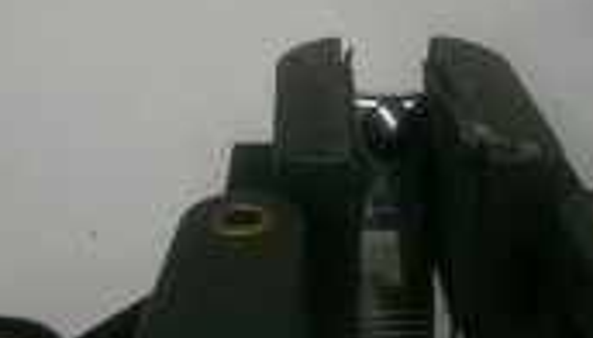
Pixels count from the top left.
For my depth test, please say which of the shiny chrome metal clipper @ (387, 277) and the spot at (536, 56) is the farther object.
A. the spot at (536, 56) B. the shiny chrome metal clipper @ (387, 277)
A
